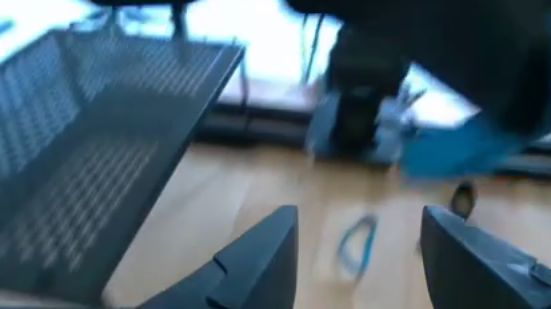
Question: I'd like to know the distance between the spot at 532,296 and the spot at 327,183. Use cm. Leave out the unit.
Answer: 47.6

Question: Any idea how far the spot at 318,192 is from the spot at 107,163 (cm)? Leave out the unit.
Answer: 25.8

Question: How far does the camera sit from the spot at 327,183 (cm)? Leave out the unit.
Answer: 53.4

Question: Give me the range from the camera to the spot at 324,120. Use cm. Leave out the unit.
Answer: 58.8

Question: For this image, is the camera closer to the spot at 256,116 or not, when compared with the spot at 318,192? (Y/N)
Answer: N

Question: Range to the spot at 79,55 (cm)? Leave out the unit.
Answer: 47.3

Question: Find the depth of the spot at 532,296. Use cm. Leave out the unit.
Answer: 5.9

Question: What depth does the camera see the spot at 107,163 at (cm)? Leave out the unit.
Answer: 34.0

